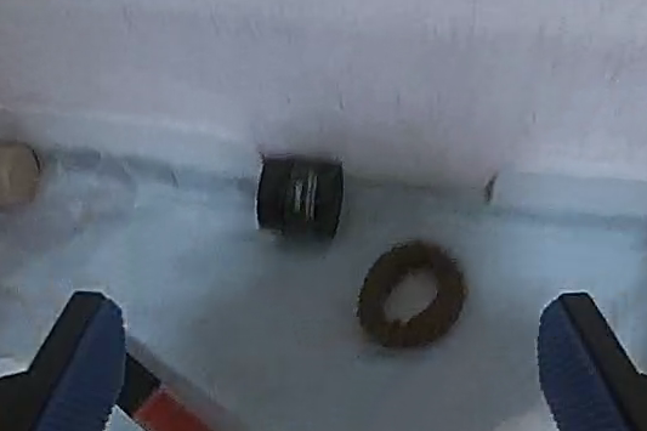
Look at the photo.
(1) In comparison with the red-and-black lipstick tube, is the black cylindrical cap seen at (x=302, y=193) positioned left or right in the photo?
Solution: Right
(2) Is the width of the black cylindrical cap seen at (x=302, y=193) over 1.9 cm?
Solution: Yep
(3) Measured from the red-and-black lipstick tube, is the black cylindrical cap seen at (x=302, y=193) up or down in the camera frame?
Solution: Up
